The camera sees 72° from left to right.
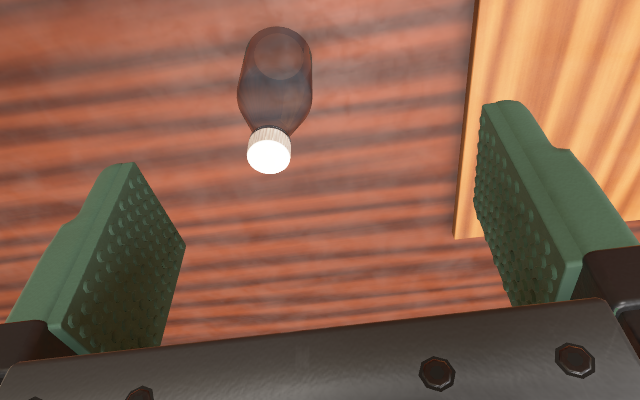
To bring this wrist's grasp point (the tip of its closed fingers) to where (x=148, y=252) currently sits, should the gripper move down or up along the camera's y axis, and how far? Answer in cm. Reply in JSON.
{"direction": "down", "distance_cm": 1.9}

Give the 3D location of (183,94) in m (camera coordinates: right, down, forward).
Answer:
(-0.144, -0.111, 0.464)

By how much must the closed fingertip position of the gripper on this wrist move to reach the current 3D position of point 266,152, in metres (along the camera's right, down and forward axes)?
(-0.037, -0.030, 0.188)

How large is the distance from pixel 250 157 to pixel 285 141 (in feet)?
0.093

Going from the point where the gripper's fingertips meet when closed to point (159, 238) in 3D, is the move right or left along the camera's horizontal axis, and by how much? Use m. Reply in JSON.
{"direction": "left", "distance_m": 0.046}

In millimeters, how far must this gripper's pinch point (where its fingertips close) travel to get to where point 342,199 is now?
446

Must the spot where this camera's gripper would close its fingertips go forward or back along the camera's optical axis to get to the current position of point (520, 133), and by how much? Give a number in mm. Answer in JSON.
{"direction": "back", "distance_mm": 31}

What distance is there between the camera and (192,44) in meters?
0.427

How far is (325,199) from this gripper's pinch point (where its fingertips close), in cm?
44.5

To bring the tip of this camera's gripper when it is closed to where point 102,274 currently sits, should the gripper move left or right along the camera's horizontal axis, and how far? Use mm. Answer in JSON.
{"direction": "left", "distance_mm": 48}

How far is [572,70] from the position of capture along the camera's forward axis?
1.432 ft

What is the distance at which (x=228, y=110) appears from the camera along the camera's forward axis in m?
0.479

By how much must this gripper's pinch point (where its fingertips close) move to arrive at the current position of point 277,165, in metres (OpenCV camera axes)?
(-0.030, -0.021, 0.196)

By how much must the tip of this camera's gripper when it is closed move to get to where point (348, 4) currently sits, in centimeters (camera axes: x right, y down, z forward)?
(2.8, -17.5, 27.2)

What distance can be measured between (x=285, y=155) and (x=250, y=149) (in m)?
0.026

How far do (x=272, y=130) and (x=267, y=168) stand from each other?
0.094 feet

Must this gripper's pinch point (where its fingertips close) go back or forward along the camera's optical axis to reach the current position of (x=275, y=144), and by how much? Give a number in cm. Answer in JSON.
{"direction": "forward", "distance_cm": 18.3}

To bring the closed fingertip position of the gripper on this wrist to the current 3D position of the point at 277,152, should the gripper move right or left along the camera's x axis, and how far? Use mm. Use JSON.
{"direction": "left", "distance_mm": 29}

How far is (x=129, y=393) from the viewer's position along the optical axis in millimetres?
66

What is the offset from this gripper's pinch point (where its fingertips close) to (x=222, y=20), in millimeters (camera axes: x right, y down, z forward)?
(-89, -163, 280)
